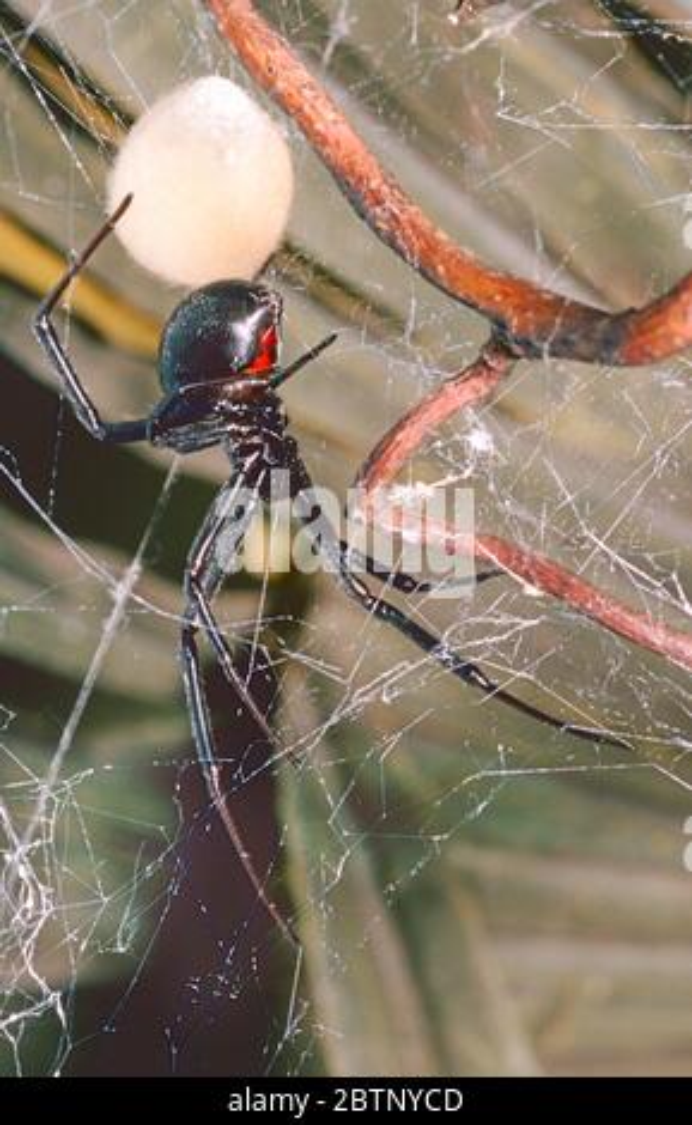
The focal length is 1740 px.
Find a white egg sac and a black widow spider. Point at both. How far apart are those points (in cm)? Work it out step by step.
White egg sac: at (202, 185), depth ≈ 8.7 cm
Black widow spider: at (257, 441), depth ≈ 9.5 cm
Gap in the image plane ≈ 1.2 cm
Depth gap = 9.5 - 8.7 = 0.8 cm
Total distance = sqrt(gap in the image plane^2 + depth gap^2) = sqrt(1.2^2 + 0.8^2) = 1.4 cm
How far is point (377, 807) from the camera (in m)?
0.108
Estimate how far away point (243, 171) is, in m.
0.088
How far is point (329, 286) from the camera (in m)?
0.097
